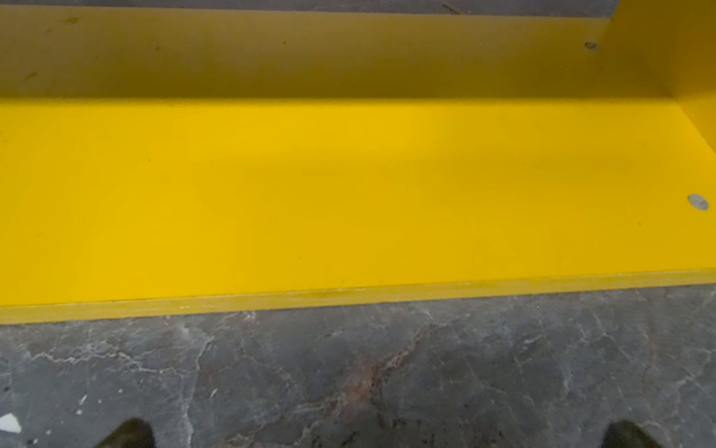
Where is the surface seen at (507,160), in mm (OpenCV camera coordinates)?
(78, -32, 231)

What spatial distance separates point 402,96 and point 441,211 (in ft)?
0.252

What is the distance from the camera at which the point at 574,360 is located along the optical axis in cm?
18.6

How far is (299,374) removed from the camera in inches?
7.14

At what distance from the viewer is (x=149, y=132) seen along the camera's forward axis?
0.232 meters

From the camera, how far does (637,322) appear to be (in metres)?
0.196

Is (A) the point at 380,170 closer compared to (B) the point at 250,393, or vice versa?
(B) the point at 250,393

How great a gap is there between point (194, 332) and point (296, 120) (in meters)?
0.110

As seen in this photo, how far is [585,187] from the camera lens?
8.79 inches

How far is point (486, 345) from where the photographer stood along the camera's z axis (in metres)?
0.189

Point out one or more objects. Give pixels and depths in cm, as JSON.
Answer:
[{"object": "yellow-sided two-tier shelf", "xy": [252, 194], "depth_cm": 21.4}]

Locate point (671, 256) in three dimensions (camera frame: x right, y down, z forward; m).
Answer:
(0.143, 0.014, 0.202)

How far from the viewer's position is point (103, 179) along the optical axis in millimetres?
216

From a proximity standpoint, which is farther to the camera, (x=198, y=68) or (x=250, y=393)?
(x=198, y=68)

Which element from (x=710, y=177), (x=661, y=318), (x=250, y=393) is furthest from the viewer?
(x=710, y=177)

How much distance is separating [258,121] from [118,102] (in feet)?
0.244

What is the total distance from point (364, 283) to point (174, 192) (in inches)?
3.80

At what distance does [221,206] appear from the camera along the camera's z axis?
21.0 cm
